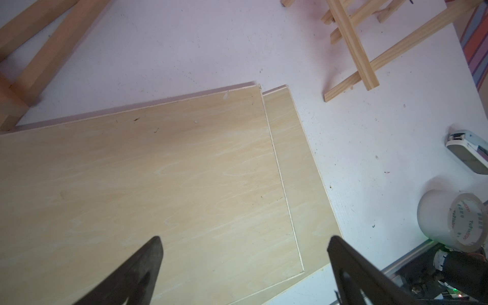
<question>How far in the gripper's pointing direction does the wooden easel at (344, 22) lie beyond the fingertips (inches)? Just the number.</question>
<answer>9.1</answer>
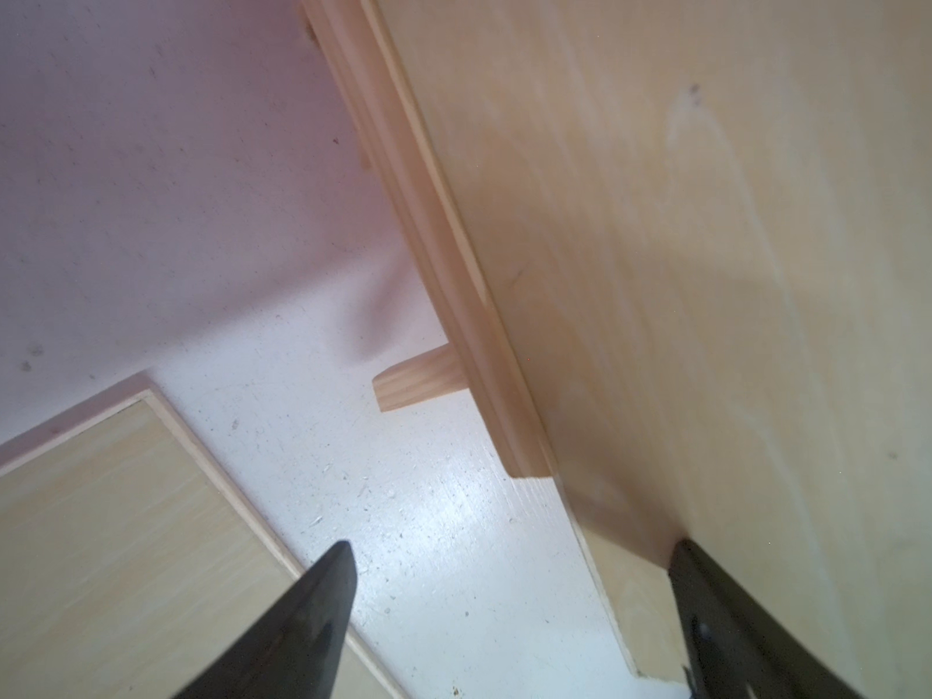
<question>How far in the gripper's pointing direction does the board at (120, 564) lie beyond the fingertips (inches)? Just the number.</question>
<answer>1.3</answer>
